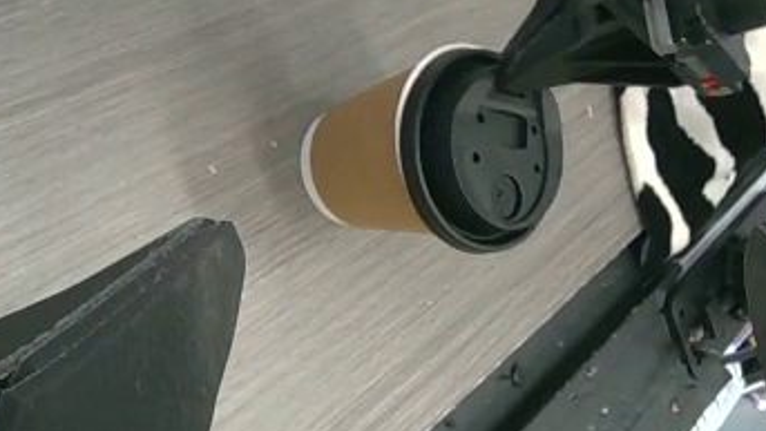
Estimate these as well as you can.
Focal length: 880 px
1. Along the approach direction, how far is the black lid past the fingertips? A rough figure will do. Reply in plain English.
Approx. 15cm.
